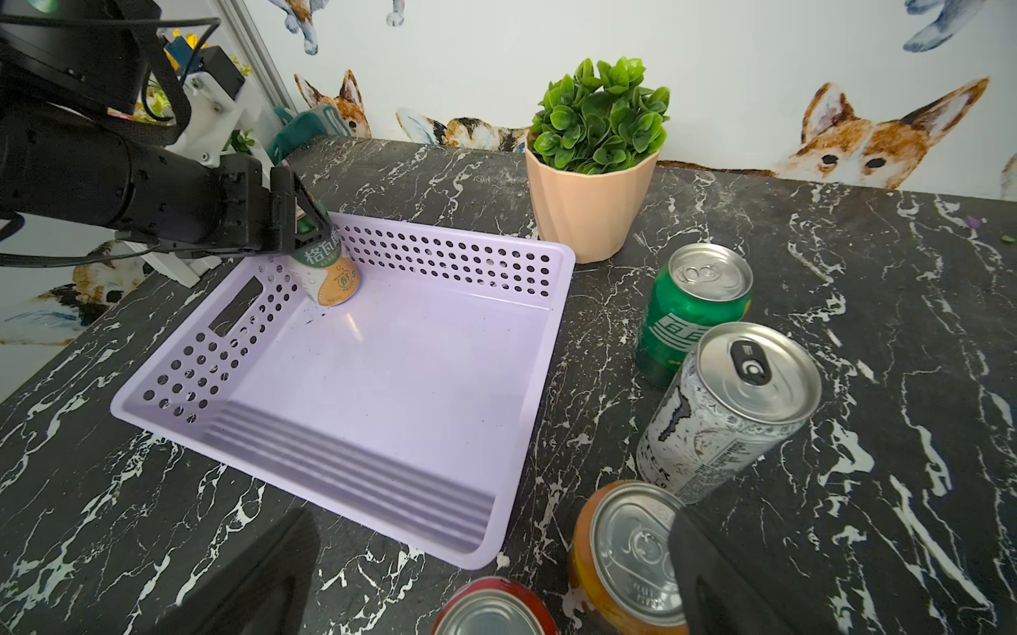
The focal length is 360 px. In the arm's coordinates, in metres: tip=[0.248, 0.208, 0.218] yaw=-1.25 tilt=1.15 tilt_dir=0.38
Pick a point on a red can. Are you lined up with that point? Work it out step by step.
Red can: pixel (490, 609)
Going straight down, the gripper lands at: (531, 592)
Error right in the picture ~ -0.014 m
Error up in the picture ~ -0.014 m
Picture right, in the arm's axes = (cos(yaw), sin(yaw)) = (cos(-1.25), sin(-1.25)) = (0.315, -0.949)
Picture up, in the arm's axes = (-sin(yaw), cos(yaw)) = (0.949, 0.315)
Move = error right * picture right + error up * picture up = -0.014 * (0.315, -0.949) + (-0.014) * (0.949, 0.315) = (-0.018, 0.009) m
Goal = tip + move = (0.248, 0.208) + (-0.018, 0.009) = (0.230, 0.217) m
Distance to move = sqrt((-0.018)**2 + 0.009**2) = 0.02012 m
Lined up (within 0.02 m)? 0.02012 >= 0.02, so no
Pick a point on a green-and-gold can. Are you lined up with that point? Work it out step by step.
Green-and-gold can: pixel (325, 270)
Going straight down, the gripper lands at: (531, 592)
Error right in the picture ~ -0.213 m
Error up in the picture ~ 0.270 m
Picture right, in the arm's axes = (cos(yaw), sin(yaw)) = (cos(-1.25), sin(-1.25)) = (0.315, -0.949)
Picture up, in the arm's axes = (-sin(yaw), cos(yaw)) = (0.949, 0.315)
Move = error right * picture right + error up * picture up = -0.213 * (0.315, -0.949) + 0.270 * (0.949, 0.315) = (0.189, 0.287) m
Goal = tip + move = (0.248, 0.208) + (0.189, 0.287) = (0.437, 0.495) m
Distance to move = sqrt(0.189**2 + 0.287**2) = 0.344 m
Lined up (within 0.02 m)? 0.344 >= 0.02, so no
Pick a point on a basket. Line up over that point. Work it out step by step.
Basket: pixel (395, 373)
Going straight down, the gripper lands at: (531, 592)
Error right in the picture ~ -0.134 m
Error up in the picture ~ 0.175 m
Picture right, in the arm's axes = (cos(yaw), sin(yaw)) = (cos(-1.25), sin(-1.25)) = (0.315, -0.949)
Picture up, in the arm's axes = (-sin(yaw), cos(yaw)) = (0.949, 0.315)
Move = error right * picture right + error up * picture up = -0.134 * (0.315, -0.949) + 0.175 * (0.949, 0.315) = (0.124, 0.182) m
Goal = tip + move = (0.248, 0.208) + (0.124, 0.182) = (0.372, 0.390) m
Distance to move = sqrt(0.124**2 + 0.182**2) = 0.220 m
Lined up to begin with (within 0.02 m)? 0.220 >= 0.02, so no
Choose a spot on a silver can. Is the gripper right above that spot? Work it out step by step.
Silver can: pixel (726, 413)
Going straight down, the gripper lands at: (531, 592)
Error right in the picture ~ 0.103 m
Error up in the picture ~ 0.056 m
Picture right, in the arm's axes = (cos(yaw), sin(yaw)) = (cos(-1.25), sin(-1.25)) = (0.315, -0.949)
Picture up, in the arm's axes = (-sin(yaw), cos(yaw)) = (0.949, 0.315)
Move = error right * picture right + error up * picture up = 0.103 * (0.315, -0.949) + 0.056 * (0.949, 0.315) = (0.086, -0.080) m
Goal = tip + move = (0.248, 0.208) + (0.086, -0.080) = (0.334, 0.128) m
Distance to move = sqrt(0.086**2 + (-0.080)**2) = 0.117 m
Lined up (within 0.02 m)? 0.117 >= 0.02, so no
